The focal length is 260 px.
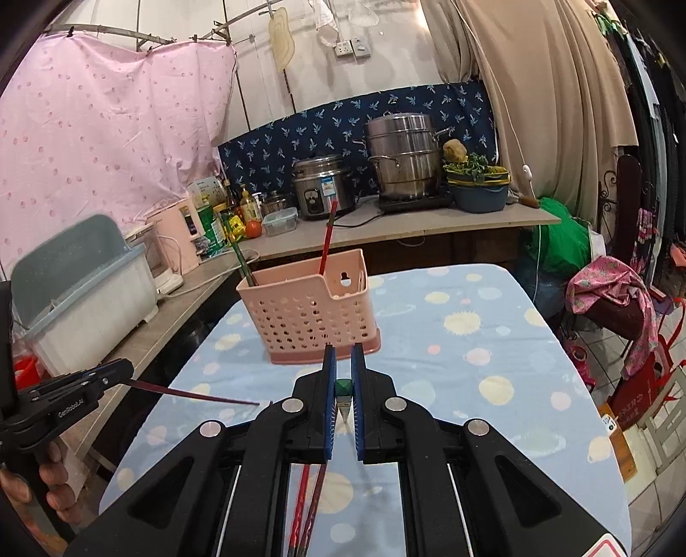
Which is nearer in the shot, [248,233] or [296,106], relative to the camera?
[248,233]

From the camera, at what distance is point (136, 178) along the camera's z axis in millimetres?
711

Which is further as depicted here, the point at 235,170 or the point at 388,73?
the point at 235,170

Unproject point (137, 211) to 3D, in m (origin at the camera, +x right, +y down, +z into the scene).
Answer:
(-0.784, -0.291, 0.748)

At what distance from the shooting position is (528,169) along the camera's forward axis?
29.46 inches

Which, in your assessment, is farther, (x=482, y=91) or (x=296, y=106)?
(x=296, y=106)

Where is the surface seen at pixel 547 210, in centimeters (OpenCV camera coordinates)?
(82.7, -31.5, 81.7)

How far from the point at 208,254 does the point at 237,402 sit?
0.776 m

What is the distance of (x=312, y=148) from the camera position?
3.936 ft

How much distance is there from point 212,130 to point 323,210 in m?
0.813

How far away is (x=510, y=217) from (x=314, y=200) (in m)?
0.743

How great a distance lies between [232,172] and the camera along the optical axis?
131.4cm

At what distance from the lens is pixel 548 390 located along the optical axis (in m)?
0.241

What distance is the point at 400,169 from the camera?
0.867 m

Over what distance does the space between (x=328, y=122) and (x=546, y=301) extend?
1304 mm

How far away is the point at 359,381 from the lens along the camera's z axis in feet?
0.300

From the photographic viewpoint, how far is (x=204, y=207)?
921 mm

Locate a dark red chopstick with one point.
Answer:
[171, 390]
